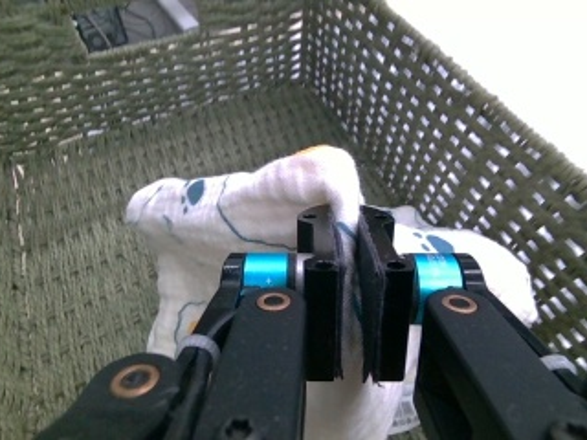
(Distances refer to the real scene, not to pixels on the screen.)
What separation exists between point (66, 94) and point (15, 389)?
0.197 meters

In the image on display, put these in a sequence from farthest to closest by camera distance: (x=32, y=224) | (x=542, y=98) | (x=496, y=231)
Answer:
(x=542, y=98) > (x=32, y=224) > (x=496, y=231)

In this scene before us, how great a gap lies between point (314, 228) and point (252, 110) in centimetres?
27.1

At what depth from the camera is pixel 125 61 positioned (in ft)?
0.952

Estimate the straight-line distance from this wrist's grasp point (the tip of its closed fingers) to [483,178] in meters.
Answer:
0.129

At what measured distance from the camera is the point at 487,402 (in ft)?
0.164

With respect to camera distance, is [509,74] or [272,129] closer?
[272,129]

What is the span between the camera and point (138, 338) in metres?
0.233

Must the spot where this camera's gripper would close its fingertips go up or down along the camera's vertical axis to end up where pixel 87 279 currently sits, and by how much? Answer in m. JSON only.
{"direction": "down", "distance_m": 0.030}

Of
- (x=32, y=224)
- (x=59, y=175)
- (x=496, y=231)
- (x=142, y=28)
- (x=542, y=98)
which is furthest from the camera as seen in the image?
(x=142, y=28)

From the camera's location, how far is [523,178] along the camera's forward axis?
0.592 feet

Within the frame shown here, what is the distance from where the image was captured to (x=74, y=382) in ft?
0.718

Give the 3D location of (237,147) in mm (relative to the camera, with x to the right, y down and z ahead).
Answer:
(-45, -58, 320)

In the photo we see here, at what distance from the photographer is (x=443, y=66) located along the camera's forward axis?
20.2 cm

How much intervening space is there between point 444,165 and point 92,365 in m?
0.230

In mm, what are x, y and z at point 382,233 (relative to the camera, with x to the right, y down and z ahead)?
(21, 3, 95)

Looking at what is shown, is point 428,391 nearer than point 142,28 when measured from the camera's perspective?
Yes

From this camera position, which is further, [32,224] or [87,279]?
[32,224]

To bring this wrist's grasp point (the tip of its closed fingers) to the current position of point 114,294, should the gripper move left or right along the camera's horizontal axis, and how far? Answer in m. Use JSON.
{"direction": "left", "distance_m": 0.123}

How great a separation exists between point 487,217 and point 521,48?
0.308 metres

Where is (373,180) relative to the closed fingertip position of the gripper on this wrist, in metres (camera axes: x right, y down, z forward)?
(0.048, -0.037, 0.188)

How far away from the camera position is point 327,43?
30.5 cm

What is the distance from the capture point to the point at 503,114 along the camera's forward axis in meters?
0.178

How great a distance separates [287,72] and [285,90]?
0.052 ft

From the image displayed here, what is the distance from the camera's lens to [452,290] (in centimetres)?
7.3

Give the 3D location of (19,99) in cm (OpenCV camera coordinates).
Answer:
(-18.9, -8.3, 27.7)

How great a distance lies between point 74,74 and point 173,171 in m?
0.093
